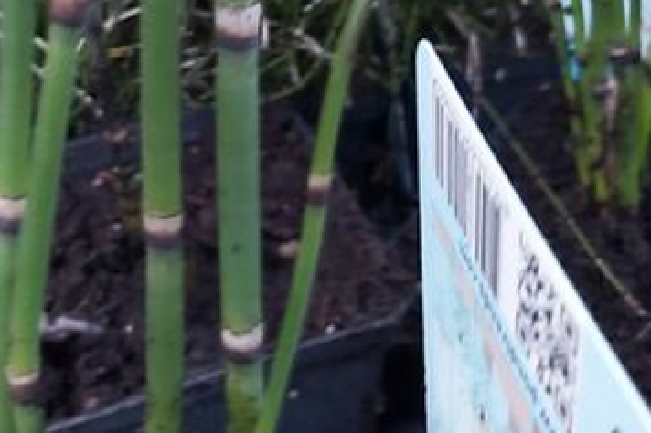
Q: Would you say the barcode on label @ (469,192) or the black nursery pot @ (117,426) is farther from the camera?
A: the black nursery pot
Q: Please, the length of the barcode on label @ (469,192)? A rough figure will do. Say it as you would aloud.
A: three centimetres
